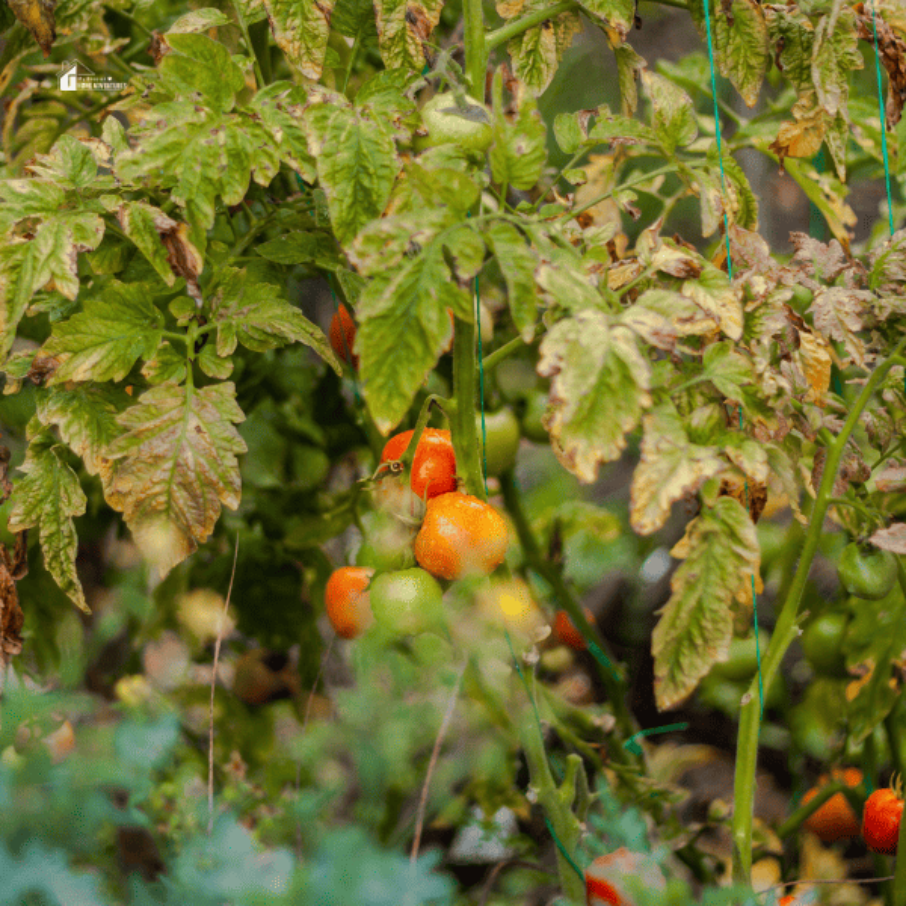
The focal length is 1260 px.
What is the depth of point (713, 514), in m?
0.724
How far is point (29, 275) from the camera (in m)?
0.738
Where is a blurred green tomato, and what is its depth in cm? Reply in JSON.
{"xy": [406, 601], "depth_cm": 76.8}
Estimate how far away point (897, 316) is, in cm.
81.4
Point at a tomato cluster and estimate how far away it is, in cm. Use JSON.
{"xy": [432, 545], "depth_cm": 76.6}
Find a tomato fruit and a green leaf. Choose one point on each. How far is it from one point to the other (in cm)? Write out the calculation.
Tomato fruit: at (461, 536), depth ≈ 75.8 cm
Green leaf: at (702, 598), depth ≈ 71.6 cm
Offset across the image ≈ 14.1 cm
Depth offset = 75.8 - 71.6 = 4.2 cm
Straight-line distance = √(offset across the image² + depth offset²) = √(14.1² + 4.2²) = 14.7 cm
